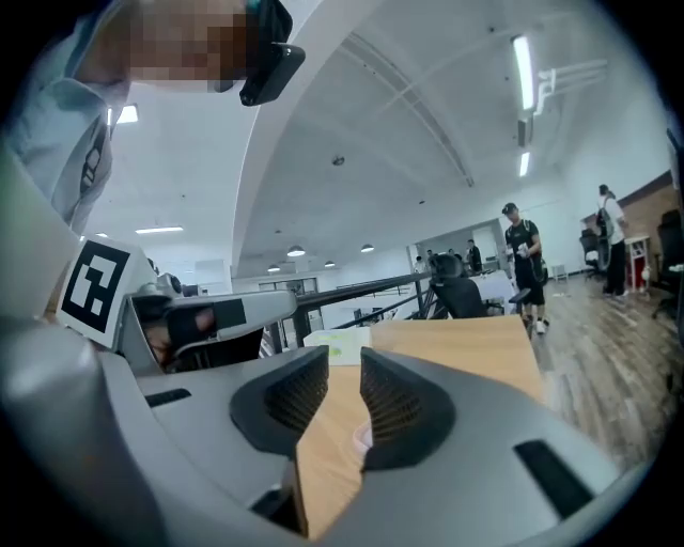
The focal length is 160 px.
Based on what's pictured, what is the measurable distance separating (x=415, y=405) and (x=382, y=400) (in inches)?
1.24

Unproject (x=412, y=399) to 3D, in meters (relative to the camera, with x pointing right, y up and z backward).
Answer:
(0.032, -0.060, -0.061)

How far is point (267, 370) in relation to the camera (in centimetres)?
6.7

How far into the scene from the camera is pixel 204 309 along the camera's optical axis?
0.092m

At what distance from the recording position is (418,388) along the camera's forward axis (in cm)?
6.0

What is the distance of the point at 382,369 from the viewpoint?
8.6cm

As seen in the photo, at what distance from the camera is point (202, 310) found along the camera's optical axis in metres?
0.091

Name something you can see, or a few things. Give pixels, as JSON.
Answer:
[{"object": "dish", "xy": [363, 435]}]

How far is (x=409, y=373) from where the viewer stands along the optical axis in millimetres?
70

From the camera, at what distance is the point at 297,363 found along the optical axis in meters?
0.082

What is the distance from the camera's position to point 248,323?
0.112 meters

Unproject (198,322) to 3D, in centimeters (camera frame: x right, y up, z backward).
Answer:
(-10.3, -3.6, -8.9)
